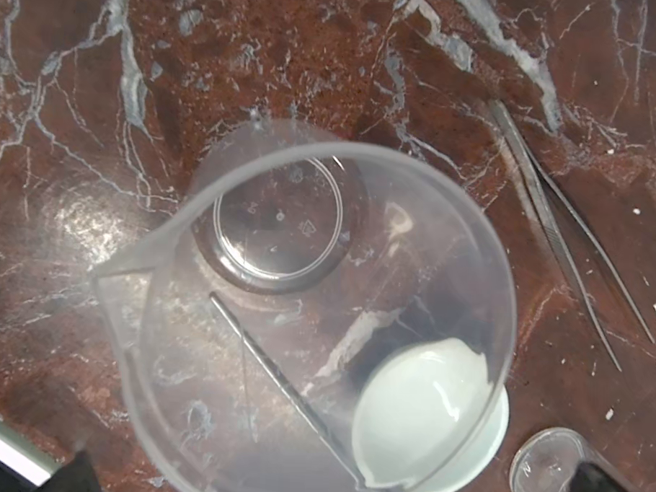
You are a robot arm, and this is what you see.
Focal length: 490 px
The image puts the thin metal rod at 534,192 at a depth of 201 mm.
